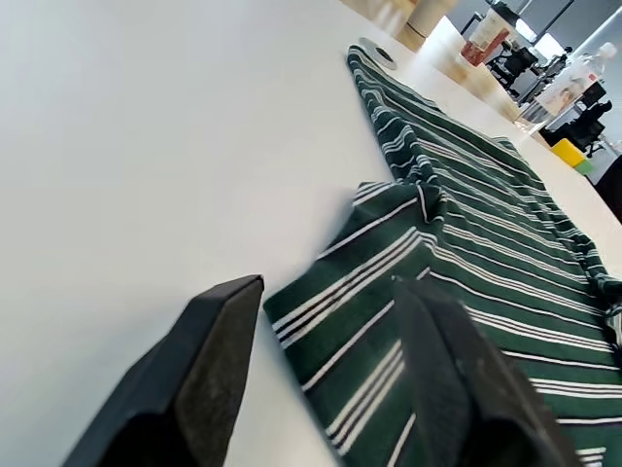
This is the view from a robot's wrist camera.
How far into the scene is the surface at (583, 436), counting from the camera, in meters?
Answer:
0.166 meters
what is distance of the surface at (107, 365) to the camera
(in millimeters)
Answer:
83 millimeters
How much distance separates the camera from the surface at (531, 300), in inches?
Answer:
8.6 inches
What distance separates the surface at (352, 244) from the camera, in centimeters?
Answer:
15.3 centimeters
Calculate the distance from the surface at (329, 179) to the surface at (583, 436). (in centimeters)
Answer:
21.0 centimeters
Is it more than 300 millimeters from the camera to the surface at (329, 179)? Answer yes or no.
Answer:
no
